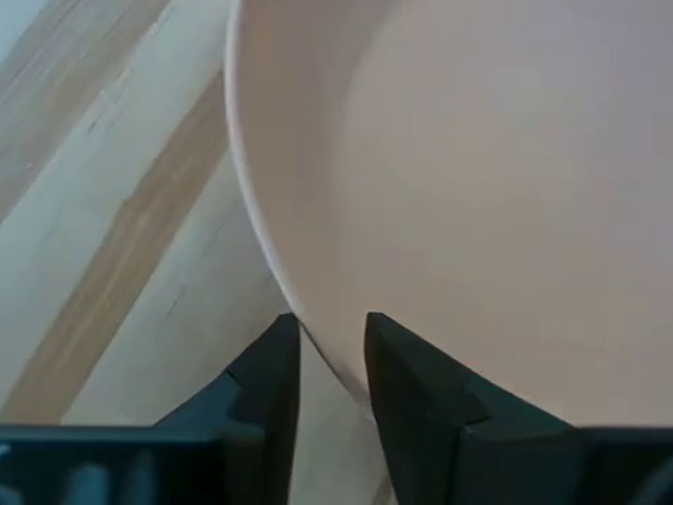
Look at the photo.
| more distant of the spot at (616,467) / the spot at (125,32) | the spot at (125,32) |
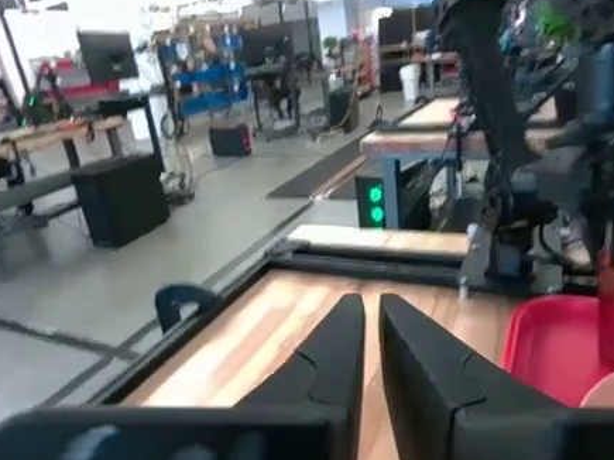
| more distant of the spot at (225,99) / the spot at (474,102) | the spot at (225,99) |
